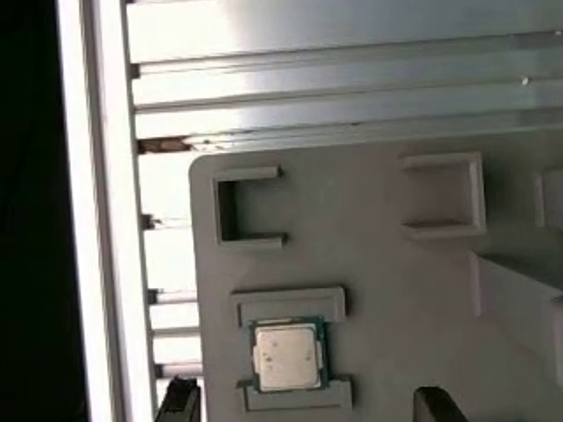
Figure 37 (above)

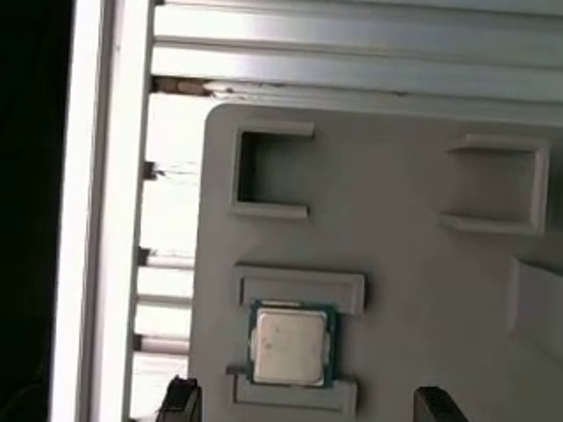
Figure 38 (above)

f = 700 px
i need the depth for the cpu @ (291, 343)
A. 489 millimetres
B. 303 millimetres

B

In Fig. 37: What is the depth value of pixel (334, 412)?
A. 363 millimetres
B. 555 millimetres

A

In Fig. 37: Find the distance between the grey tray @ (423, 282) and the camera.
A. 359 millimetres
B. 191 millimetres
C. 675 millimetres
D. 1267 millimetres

A

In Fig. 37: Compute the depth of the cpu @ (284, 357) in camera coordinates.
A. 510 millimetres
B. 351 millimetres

B

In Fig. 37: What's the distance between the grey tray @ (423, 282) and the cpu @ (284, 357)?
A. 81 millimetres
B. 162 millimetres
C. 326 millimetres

A

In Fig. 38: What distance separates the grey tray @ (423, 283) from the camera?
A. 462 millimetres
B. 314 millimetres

B

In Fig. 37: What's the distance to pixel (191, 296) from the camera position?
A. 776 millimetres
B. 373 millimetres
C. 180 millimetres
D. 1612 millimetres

B

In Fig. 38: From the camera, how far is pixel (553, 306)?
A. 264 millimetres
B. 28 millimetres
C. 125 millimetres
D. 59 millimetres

A

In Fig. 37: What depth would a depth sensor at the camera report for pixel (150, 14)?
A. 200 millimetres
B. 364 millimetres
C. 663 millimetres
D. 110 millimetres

B

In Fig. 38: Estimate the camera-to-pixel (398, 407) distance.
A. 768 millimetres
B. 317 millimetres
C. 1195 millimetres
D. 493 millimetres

B

